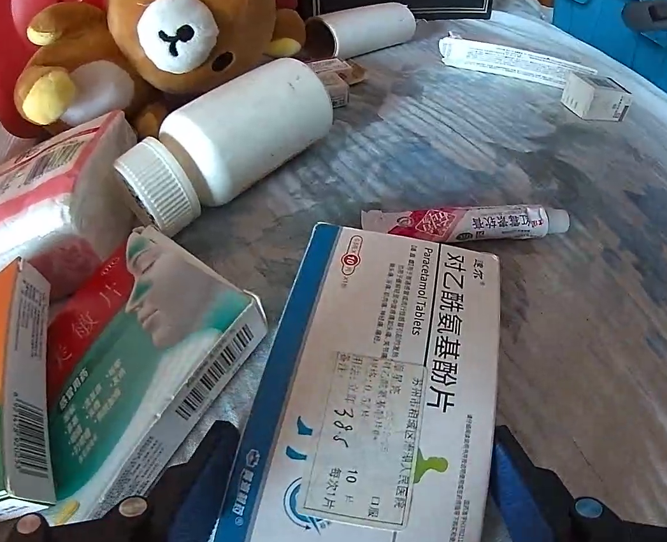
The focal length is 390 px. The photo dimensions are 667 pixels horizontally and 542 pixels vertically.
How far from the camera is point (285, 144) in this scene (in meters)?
0.17

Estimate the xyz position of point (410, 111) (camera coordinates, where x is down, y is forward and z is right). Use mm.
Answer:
(-107, 241, 49)

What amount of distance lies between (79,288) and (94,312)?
21 millimetres

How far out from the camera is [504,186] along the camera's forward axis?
7.48 inches

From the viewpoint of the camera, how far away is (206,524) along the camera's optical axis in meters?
0.08

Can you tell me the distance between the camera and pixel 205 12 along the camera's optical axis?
168 mm

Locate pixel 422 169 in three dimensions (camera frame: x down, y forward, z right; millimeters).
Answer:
(-54, 198, 46)

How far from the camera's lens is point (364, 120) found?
0.759 ft

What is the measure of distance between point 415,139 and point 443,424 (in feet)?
0.55

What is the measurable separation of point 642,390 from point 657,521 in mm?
54

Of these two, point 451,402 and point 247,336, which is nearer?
point 451,402

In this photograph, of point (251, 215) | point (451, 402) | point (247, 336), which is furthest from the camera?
point (251, 215)

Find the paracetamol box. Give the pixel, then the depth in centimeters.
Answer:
[378, 405], 10.4 centimeters

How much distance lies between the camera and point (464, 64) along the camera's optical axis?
290 mm

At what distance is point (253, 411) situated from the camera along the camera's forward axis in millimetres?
105

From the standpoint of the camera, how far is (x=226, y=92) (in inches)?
6.26

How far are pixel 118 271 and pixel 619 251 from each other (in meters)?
0.23

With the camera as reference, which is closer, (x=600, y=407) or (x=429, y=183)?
(x=600, y=407)
